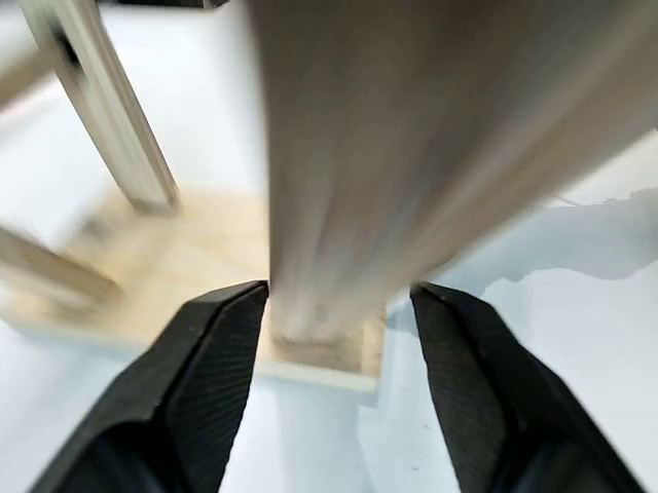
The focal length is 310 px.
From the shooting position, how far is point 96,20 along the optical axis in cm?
14.3

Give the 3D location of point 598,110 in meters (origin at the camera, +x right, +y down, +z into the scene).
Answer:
(0.055, -0.033, 0.064)

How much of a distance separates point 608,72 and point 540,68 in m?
0.015

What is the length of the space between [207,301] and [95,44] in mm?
160

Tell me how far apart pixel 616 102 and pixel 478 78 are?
34 mm

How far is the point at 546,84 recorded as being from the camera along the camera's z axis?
5.5 centimetres

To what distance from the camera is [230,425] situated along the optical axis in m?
0.073

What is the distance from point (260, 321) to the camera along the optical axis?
89 mm

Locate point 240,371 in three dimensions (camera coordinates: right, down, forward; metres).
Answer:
(-0.024, 0.026, 0.079)

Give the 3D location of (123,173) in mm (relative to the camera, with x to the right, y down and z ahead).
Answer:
(-149, -67, 220)

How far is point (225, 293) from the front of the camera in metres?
0.080

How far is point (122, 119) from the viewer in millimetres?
192

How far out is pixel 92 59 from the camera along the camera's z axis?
5.96 inches

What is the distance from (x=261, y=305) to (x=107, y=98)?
0.595 ft

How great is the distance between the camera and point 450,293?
7.7cm

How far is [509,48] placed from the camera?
51mm

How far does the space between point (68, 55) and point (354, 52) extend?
0.184 meters

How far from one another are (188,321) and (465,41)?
0.073m
